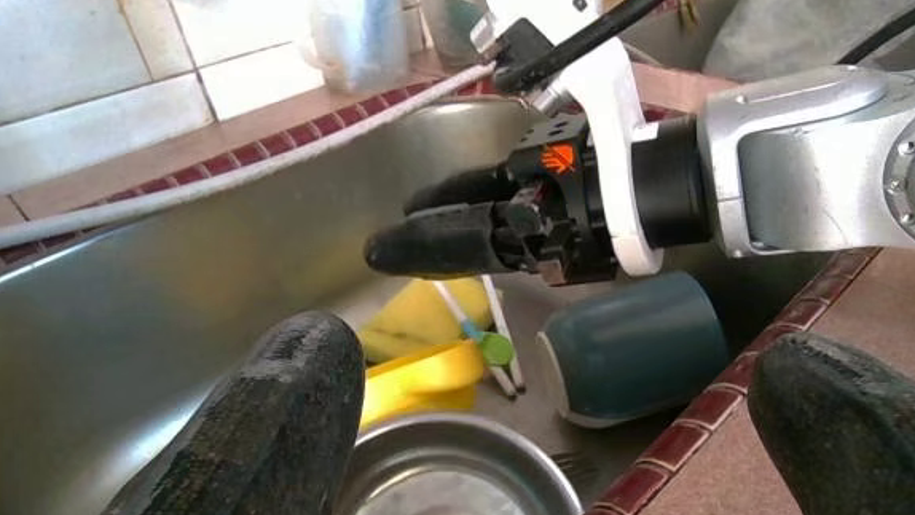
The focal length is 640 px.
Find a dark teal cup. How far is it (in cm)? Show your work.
Pixel: (636, 345)
Edge pixels: (558, 375), (719, 323)
Size in the image = sqrt((719 - 558)**2 + (375 - 323)**2) = 169 px
Physical size ~ 9.5 cm
Depth = focal length * physical size / size in the image = 640 * 9.5 / 169 = 36.0 cm
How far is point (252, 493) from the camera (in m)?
0.063
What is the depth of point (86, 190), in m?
0.376
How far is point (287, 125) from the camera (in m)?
0.441
